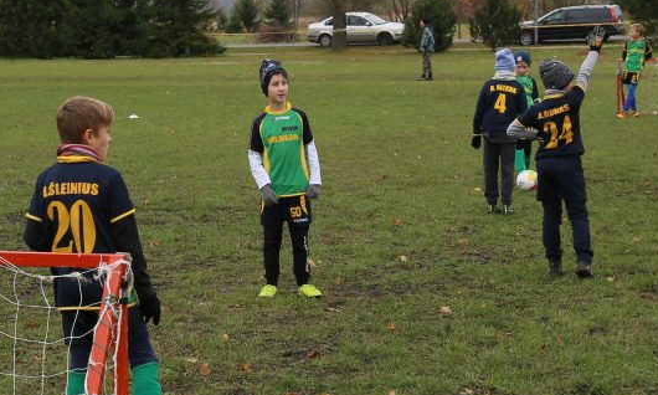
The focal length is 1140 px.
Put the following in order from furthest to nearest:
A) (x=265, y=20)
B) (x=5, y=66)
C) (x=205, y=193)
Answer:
(x=265, y=20)
(x=5, y=66)
(x=205, y=193)

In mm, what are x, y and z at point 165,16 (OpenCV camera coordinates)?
(-7930, -8754, 55462)

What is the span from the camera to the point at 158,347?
307 inches

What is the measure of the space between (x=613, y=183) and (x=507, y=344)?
7809 mm

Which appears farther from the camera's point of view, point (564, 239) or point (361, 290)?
point (564, 239)

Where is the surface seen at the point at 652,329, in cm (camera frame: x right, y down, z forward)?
(230, 94, 809)

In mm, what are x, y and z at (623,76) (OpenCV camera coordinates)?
(6079, -2488, 23731)

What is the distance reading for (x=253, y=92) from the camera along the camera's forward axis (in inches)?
1251

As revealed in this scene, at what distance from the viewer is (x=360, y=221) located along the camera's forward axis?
12.5 meters

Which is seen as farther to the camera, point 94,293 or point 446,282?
point 446,282

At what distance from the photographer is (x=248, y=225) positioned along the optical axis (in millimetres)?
12289

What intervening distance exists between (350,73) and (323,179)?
2435 centimetres

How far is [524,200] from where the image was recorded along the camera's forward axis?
13.7 metres

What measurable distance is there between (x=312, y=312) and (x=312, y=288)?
0.45 m

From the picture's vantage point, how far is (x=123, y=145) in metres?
19.1

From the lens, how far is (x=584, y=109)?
84.1 ft

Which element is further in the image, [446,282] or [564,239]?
[564,239]

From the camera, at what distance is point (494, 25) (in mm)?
51819

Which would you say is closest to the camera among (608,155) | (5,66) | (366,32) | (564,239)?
(564,239)

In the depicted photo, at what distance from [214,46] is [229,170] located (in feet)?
132

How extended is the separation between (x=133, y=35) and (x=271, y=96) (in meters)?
48.7

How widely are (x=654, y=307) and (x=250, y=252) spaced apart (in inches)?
155

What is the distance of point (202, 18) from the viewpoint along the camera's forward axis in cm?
5569
